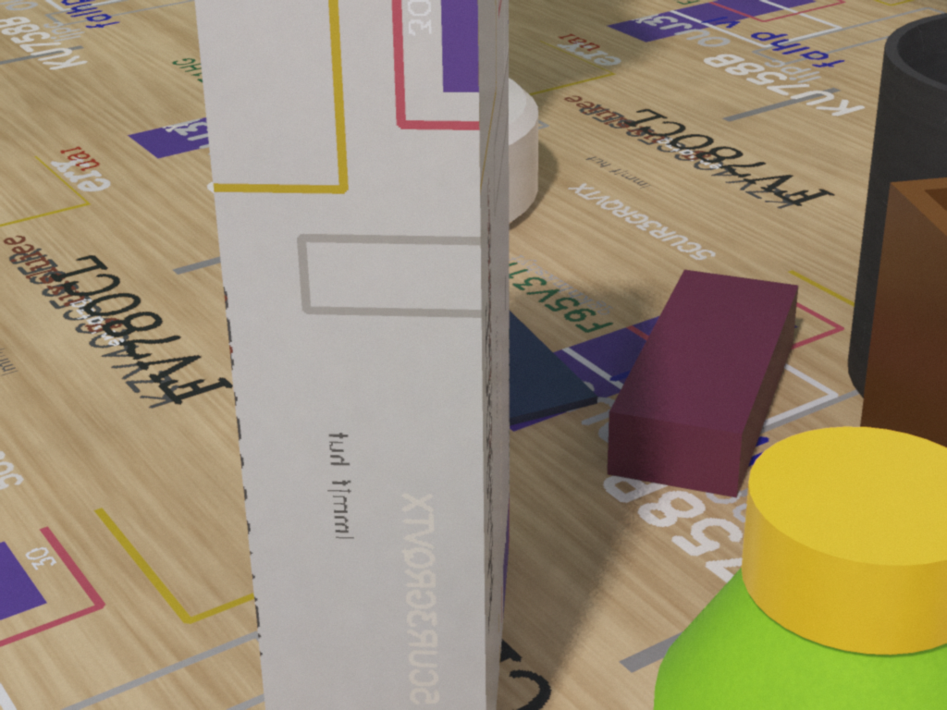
From the viewpoint of this shot, is point column 826, row 504 under 8.7 centimetres away? Yes or no?
no
closer to camera: point column 586, row 562 or point column 494, row 327?
point column 494, row 327
What's the range from the camera to the block at column 703, row 384, in centimeters? Number only.
40.3
What's the range from the camera to point column 600, row 485, in centimeters? Number only.
39.7
I'd like to know the distance between point column 285, row 51 and the block at column 703, row 384. (Unit: centimeters) Number only.
20.1
